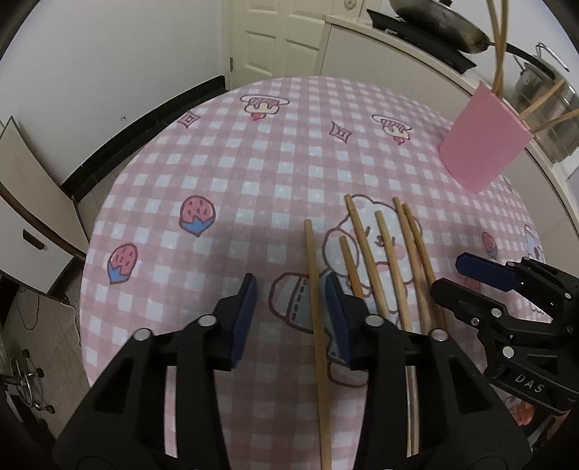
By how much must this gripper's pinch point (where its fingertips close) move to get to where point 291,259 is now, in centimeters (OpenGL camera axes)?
(0.1, 1.3, -0.4)

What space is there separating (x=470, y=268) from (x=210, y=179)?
208mm

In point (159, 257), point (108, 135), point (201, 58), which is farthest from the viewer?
point (201, 58)

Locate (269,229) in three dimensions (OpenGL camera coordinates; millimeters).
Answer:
(-14, -4, -143)

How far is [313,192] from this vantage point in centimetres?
16.1

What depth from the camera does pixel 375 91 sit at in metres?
0.264

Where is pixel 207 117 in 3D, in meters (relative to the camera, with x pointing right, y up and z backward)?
(-0.082, 0.104, -0.192)

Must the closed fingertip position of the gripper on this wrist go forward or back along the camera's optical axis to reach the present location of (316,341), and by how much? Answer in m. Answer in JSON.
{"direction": "back", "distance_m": 0.018}

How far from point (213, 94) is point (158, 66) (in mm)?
505

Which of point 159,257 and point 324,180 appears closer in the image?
point 159,257

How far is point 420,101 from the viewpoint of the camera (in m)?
0.367

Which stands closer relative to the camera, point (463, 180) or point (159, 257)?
point (159, 257)

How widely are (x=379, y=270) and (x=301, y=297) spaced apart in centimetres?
5.5

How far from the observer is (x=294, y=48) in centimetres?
89.9

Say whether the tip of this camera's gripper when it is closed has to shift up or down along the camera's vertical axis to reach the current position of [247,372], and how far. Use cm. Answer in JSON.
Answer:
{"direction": "down", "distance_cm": 4.6}

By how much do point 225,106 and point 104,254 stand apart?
0.589ft

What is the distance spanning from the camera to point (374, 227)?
0.501 feet

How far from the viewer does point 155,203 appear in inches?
5.57

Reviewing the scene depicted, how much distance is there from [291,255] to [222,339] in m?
0.073

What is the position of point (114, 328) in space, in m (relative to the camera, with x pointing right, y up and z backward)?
(-0.112, -0.066, -0.096)

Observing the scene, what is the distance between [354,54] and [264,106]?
35.1 centimetres

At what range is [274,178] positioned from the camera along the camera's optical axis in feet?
0.536

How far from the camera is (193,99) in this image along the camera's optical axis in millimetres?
1272

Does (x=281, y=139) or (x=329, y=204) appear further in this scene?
(x=281, y=139)

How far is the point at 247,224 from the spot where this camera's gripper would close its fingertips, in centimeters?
4.5

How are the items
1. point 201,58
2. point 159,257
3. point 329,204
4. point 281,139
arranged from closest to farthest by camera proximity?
point 159,257 → point 329,204 → point 281,139 → point 201,58

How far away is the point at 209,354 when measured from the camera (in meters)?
0.064
